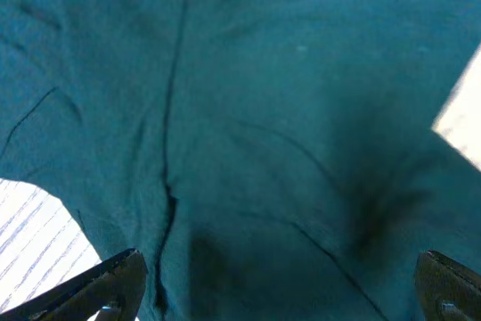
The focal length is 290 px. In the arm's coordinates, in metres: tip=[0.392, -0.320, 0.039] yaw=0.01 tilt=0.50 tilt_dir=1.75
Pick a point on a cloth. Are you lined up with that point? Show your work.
Cloth: at (216, 120)
Going straight down, the gripper lands at: (288, 237)
Gap right in the picture ≈ -0.036 m
Gap up in the picture ≈ 0.057 m
Picture right, in the arm's axes = (cos(yaw), sin(yaw)) = (cos(0.01), sin(0.01)) = (1.000, 0.010)
Picture up, in the arm's axes = (-sin(yaw), cos(yaw)) = (-0.010, 1.000)
Move = gap right × picture right + gap up × picture up = -0.036 × (1.000, 0.010) + 0.057 × (-0.010, 1.000) = (-0.037, 0.057) m
New position = tip + move = (0.392, -0.320) + (-0.037, 0.057) = (0.355, -0.263) m
Distance to move = √((-0.037)² + 0.057²) = 0.068 m
Lined up (within 0.02 m)? 0.068 ≥ 0.02, so no
